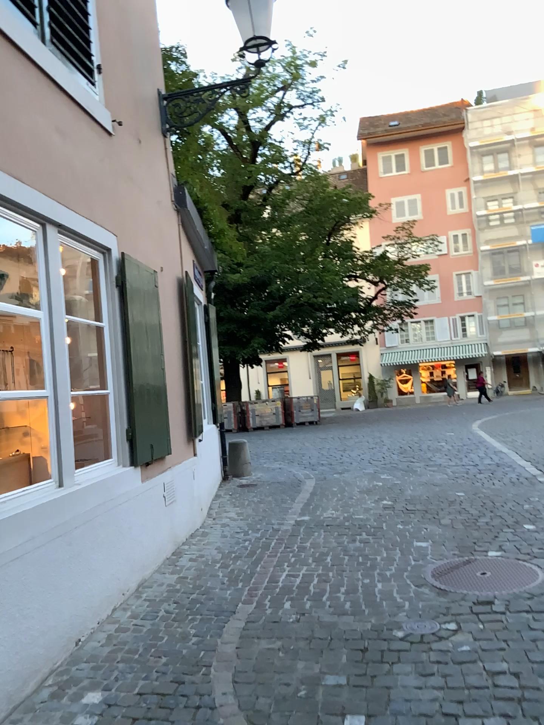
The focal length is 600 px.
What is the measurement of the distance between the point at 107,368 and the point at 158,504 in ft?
3.93

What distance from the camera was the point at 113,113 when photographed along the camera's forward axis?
4.37 m

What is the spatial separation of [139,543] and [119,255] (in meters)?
2.00

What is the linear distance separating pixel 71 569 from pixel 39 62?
2.72 m

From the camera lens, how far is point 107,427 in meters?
3.92

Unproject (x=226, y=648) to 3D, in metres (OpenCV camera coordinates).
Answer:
(-0.22, 1.49, 3.05)

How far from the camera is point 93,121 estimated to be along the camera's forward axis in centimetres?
400

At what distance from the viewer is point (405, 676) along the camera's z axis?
2623mm

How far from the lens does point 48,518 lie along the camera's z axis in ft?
9.65

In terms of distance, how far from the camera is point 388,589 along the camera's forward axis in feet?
11.9

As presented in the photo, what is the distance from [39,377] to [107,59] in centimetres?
251

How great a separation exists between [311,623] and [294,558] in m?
1.10

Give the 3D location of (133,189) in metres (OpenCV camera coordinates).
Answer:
(-1.08, -1.29, 4.72)

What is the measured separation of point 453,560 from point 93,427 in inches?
97.9

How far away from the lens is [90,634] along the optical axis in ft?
10.6

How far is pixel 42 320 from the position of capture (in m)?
3.31

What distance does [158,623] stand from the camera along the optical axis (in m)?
3.35

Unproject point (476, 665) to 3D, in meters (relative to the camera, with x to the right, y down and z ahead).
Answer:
(0.91, 1.37, 2.66)
